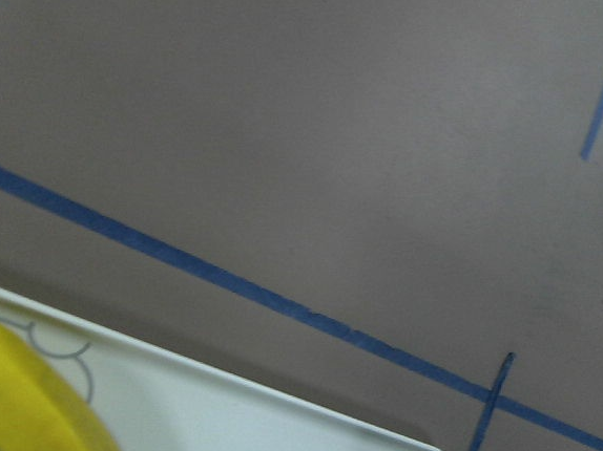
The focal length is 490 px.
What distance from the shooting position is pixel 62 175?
245 mm

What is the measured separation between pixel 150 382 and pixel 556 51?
35.4 cm

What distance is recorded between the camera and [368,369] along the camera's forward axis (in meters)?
0.30

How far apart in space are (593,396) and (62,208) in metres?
0.39

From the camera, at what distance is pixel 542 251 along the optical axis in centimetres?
35.2

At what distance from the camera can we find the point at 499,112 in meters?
0.34

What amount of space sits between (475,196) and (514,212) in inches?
1.41

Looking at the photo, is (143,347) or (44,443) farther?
(143,347)

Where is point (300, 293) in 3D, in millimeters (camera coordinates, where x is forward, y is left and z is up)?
(288, 0, -40)

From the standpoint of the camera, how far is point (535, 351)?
1.149ft

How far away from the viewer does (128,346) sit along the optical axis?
9.89 inches

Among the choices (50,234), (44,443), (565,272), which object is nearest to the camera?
(44,443)

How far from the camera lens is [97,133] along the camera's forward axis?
0.25 metres

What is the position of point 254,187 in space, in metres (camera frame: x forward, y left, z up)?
(0.279, 0.027, 0.022)

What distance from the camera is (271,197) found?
0.28 m

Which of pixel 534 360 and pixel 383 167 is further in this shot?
pixel 534 360

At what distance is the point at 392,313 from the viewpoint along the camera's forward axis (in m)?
0.31

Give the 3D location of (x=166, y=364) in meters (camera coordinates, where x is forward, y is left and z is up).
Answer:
(0.258, 0.071, -0.073)

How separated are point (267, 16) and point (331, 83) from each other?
52 mm

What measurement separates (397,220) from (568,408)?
0.21 metres

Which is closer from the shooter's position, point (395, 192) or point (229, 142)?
point (229, 142)

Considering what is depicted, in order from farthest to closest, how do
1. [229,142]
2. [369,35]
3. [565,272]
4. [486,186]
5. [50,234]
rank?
[565,272] > [486,186] > [369,35] > [229,142] > [50,234]

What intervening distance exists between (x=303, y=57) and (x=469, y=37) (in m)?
0.12
